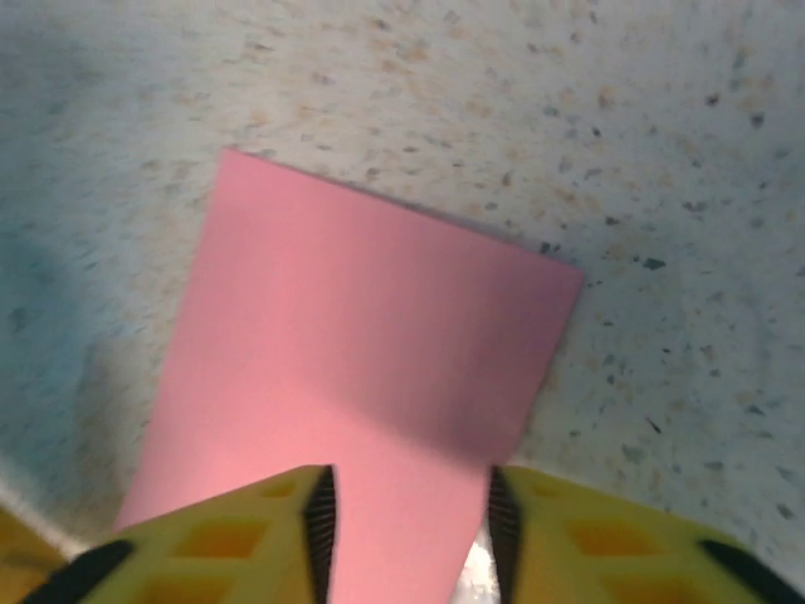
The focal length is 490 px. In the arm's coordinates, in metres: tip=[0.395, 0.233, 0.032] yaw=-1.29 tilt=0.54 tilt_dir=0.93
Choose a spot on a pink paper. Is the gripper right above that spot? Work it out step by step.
Pink paper: pixel (372, 339)
Where the gripper would land: (445, 450)
Offset right in the picture ≈ -0.018 m
Offset up in the picture ≈ 0.026 m
Picture right, in the arm's axes = (cos(yaw), sin(yaw)) = (cos(-1.29), sin(-1.29)) = (0.277, -0.961)
Picture up, in the arm's axes = (-sin(yaw), cos(yaw)) = (0.961, 0.277)
Move = offset right · picture right + offset up · picture up = -0.018 · (0.277, -0.961) + 0.026 · (0.961, 0.277) = (0.020, 0.024) m
New position = tip + move = (0.395, 0.233) + (0.020, 0.024) = (0.415, 0.257) m
Length of the move = √(0.020² + 0.024²) = 0.031 m
Lined up (within 0.02 m)? 0.031 ≥ 0.02, so no
